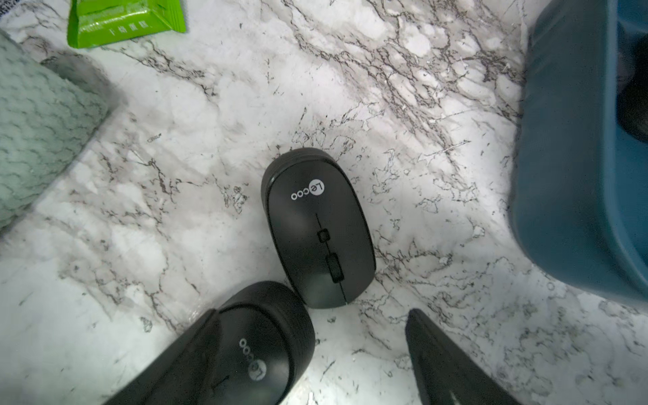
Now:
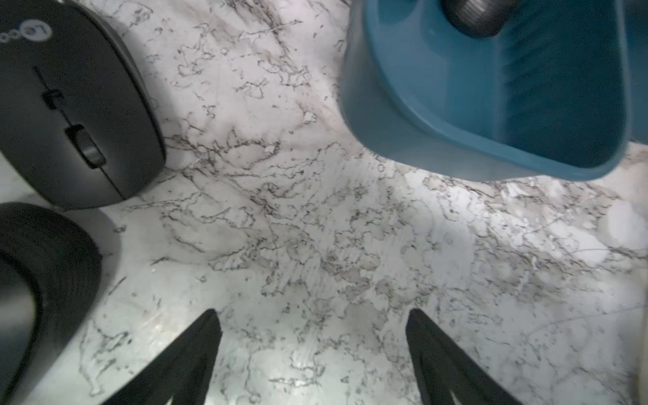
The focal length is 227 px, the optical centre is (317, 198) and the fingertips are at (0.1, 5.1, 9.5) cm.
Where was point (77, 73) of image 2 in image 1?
[337, 216]
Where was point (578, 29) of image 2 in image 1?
out of view
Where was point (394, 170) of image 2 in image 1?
[565, 290]
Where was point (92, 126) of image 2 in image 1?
[340, 254]
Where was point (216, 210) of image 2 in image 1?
[400, 312]
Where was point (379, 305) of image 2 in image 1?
out of view
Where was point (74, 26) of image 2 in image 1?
[335, 181]
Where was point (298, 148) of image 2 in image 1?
[468, 261]
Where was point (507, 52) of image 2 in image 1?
out of view
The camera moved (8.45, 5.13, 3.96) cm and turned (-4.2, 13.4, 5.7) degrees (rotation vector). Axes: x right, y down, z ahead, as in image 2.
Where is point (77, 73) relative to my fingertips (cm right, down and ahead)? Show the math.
Match in image 1: (337, 216)
Lens distortion: small
With the camera's turn undone = (337, 216) rotated by (4.2, -13.4, -5.7) degrees = (285, 200)
Disparity in x = 285 − 77 = 208 px
Pixels from centre = 285 − 317 = -32 px
Depth = (focal length × move right − pixels from centre × move ahead) / disparity = (227 × 8.45 − (-32) × 3.96) / 208 = (1918.15 − (-126.72)) / 208 = 2044.87 / 208 = 9.8 cm
Right of the camera ≈ -10.3 cm
Down from the camera ≈ -5.1 cm
From the fingertips = (right, down, depth) − fingertips = (-10.3, -5.1, 9.8) − (0.1, 5.1, 9.5) = (-10.4, -10.2, 0.3) cm
Between the fingers? no
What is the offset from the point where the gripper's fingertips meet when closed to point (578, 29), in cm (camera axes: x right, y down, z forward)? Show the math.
Match in image 1: out of view, so can't triangulate
Estimated depth ≈ 16.3 cm
Right of the camera ≈ 18.9 cm
Down from the camera ≈ -11.3 cm
From the fingertips = (right, down, depth) − fingertips = (18.9, -11.3, 16.3) − (0.1, 5.1, 9.5) = (18.8, -16.4, 6.8) cm
Between the fingers? no
